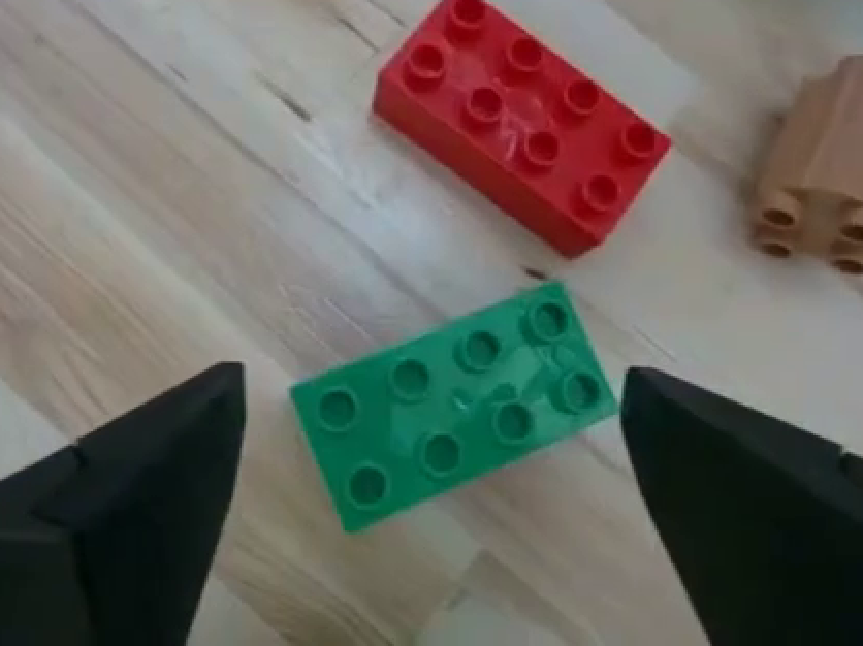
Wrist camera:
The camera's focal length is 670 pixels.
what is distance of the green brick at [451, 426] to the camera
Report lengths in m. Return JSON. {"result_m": 0.136}
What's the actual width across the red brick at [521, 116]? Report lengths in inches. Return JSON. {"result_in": 1.4}
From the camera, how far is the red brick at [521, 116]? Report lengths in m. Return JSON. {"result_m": 0.155}
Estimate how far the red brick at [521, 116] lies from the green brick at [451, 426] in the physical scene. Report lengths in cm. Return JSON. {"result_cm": 7.2}
